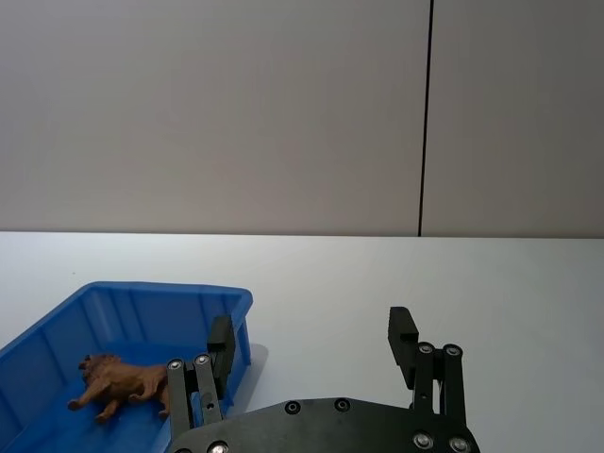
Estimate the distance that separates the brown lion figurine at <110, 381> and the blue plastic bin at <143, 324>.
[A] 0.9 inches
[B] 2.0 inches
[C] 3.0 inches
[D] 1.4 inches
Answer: C
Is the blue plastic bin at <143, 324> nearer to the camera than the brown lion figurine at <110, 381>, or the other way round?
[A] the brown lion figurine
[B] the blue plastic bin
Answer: A
